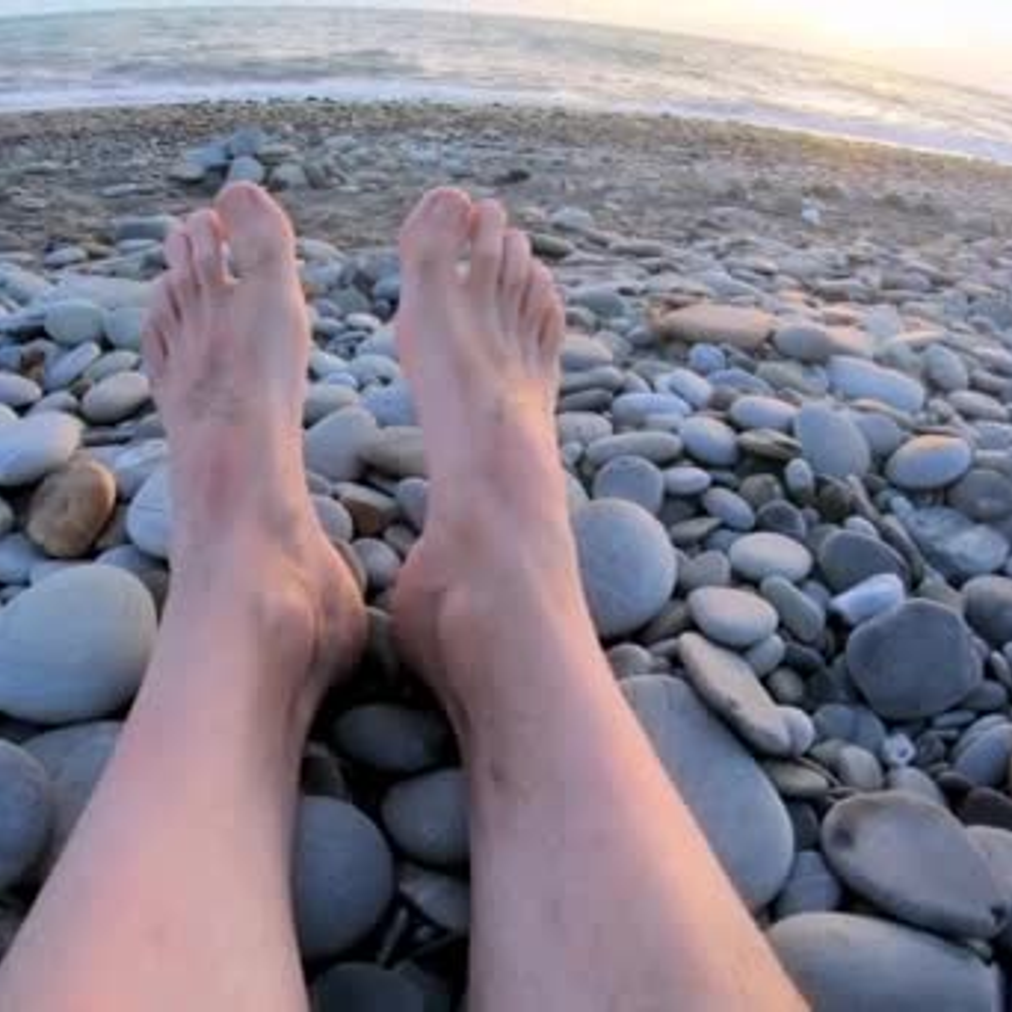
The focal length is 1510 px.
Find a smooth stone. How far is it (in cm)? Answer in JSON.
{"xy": [717, 785], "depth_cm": 60.5}
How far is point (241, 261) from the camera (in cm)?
85.8
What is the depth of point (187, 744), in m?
0.55
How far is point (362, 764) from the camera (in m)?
0.62
